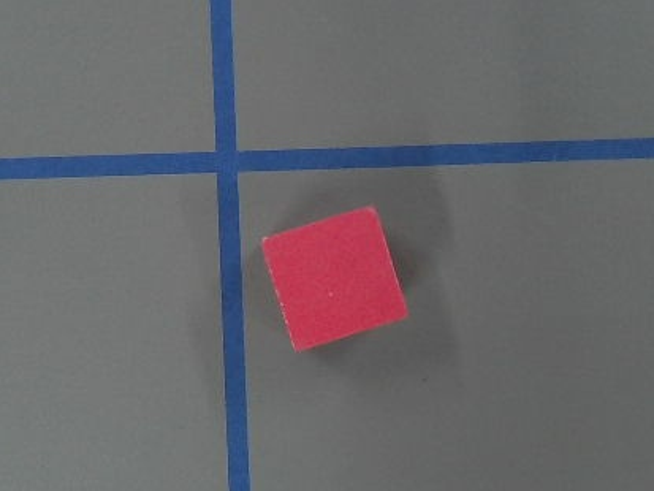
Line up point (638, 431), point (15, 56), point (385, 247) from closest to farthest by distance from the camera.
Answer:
point (385, 247)
point (15, 56)
point (638, 431)

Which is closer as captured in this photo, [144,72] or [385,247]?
[385,247]

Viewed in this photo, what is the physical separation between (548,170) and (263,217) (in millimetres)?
140

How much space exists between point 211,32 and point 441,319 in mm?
174

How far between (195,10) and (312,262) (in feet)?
0.45

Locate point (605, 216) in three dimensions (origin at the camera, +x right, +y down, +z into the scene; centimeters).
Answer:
(13.6, -1.4, 36.0)

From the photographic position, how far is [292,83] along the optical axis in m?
0.35

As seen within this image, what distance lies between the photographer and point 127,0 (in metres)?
0.34

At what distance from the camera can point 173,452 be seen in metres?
0.35

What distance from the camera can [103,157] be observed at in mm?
342

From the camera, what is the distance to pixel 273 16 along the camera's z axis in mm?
347

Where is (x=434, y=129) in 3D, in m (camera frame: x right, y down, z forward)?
(0.051, -0.056, 0.353)

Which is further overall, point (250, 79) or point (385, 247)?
point (250, 79)

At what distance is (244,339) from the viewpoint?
0.35 metres

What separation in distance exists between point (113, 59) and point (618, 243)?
257 millimetres

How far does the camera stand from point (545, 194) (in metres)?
0.36

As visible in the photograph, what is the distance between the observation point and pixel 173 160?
34.4 centimetres

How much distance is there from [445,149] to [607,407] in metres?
0.15

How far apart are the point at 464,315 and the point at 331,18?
15.6 cm

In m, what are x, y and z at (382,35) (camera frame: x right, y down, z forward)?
(0.026, -0.100, 0.351)

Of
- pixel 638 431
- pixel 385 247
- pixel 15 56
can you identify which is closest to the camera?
pixel 385 247

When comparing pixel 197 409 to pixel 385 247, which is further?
pixel 197 409

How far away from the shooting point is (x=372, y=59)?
35.1cm
